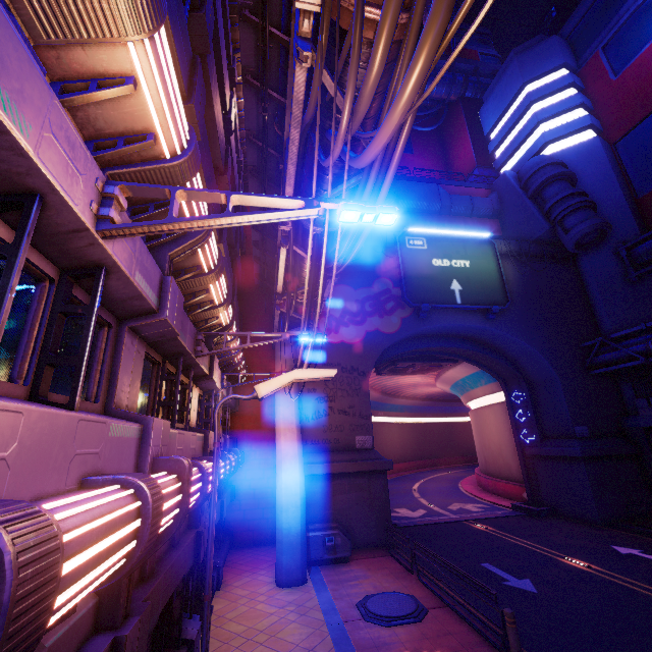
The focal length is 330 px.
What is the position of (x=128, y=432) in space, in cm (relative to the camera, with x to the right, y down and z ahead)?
(-247, 134, 409)

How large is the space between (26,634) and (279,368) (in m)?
15.6

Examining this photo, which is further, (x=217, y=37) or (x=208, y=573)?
(x=217, y=37)

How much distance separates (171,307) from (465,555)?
1697cm

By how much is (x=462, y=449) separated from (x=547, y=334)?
46861 millimetres

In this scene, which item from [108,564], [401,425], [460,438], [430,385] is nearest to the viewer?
[108,564]

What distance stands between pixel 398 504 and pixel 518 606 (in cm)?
1773

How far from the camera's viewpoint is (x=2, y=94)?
207 centimetres

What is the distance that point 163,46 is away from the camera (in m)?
3.48

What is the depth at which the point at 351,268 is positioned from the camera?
2177 cm

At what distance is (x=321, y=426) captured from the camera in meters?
18.0

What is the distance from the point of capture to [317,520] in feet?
52.6

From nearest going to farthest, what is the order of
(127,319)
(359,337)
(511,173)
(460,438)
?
(127,319) < (359,337) < (511,173) < (460,438)

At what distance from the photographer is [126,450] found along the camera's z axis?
404 centimetres

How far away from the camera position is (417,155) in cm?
4144

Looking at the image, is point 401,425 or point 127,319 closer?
point 127,319

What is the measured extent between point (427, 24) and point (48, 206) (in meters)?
3.62

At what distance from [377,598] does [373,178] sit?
12545 millimetres

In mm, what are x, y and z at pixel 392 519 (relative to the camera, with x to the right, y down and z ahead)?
(4580, 13250, 22375)

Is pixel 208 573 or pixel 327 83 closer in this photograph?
pixel 208 573

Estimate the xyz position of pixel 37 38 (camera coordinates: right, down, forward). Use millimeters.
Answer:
(-2493, -2485, 2814)

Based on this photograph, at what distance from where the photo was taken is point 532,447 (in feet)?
75.3

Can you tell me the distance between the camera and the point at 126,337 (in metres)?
4.97
